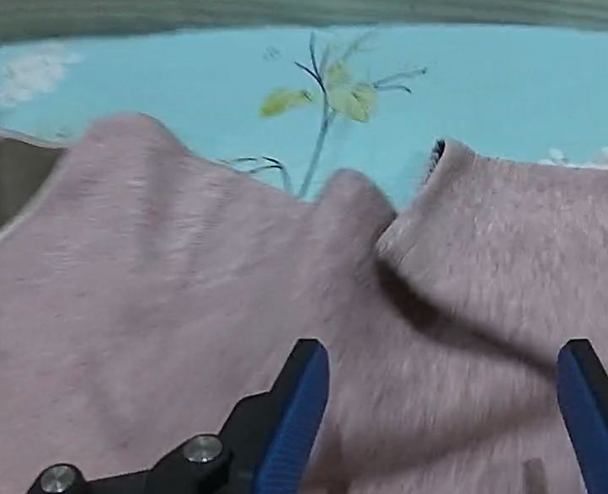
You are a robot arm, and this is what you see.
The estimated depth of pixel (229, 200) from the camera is 175 millimeters.
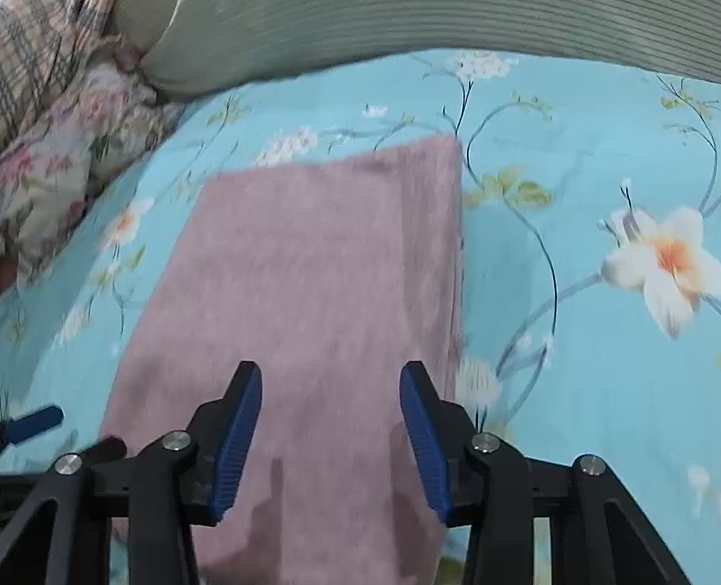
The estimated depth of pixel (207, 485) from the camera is 67 millimeters.
